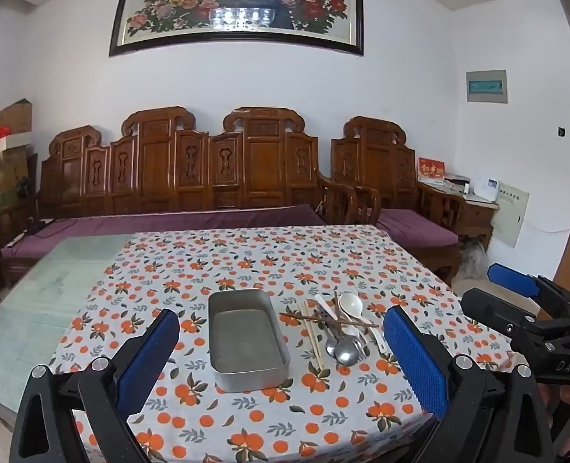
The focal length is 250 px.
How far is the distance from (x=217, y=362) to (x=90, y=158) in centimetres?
172.0

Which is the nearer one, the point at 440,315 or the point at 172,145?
the point at 440,315

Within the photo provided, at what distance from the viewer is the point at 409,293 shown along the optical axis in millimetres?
603

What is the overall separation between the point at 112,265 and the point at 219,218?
2.586 feet

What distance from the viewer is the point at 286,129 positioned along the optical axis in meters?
1.58

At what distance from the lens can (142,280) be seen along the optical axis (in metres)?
0.59

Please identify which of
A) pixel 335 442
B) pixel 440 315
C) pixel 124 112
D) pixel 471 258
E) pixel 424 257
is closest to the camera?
pixel 335 442

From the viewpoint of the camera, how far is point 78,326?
394mm

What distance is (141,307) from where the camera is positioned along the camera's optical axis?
0.50 meters

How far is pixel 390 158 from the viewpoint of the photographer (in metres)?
1.71

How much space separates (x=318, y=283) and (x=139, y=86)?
5.503 ft

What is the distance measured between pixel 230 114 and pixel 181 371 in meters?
1.49

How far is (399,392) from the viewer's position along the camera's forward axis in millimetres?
329

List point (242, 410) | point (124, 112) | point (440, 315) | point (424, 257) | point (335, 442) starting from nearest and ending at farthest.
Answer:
point (335, 442), point (242, 410), point (440, 315), point (424, 257), point (124, 112)

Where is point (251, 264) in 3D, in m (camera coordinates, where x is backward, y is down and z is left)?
(-0.720, 0.094, 0.098)

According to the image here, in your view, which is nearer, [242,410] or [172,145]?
[242,410]

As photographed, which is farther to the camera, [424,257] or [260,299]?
[424,257]

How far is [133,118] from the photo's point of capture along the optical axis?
133.1cm

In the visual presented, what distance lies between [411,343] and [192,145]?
163.0cm

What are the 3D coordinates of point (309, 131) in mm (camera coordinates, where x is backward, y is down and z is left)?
(-1632, -685, -168)

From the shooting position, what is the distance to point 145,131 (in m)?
1.38

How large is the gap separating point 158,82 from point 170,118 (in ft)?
0.98

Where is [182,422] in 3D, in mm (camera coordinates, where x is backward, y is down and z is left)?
(-266, 275, 148)
